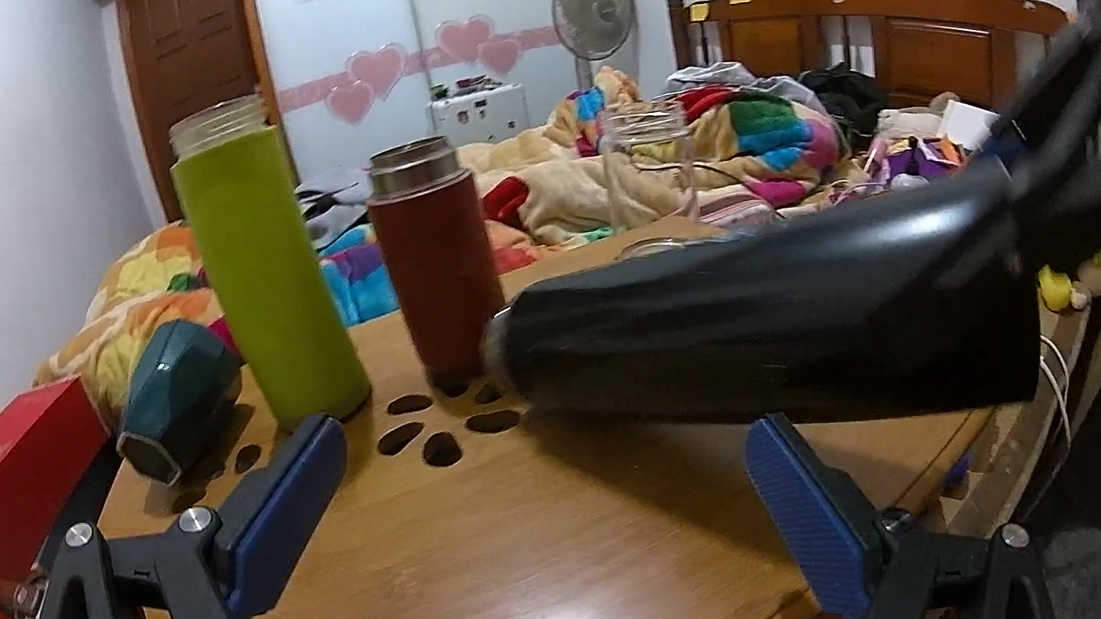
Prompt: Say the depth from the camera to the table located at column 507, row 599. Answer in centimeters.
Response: 13.9cm

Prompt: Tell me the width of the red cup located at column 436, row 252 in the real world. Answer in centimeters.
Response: 5.6cm

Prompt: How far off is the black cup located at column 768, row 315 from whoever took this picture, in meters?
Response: 0.125m

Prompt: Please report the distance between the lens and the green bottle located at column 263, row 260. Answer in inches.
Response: 8.2in

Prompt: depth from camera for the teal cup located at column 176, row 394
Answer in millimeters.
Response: 211mm

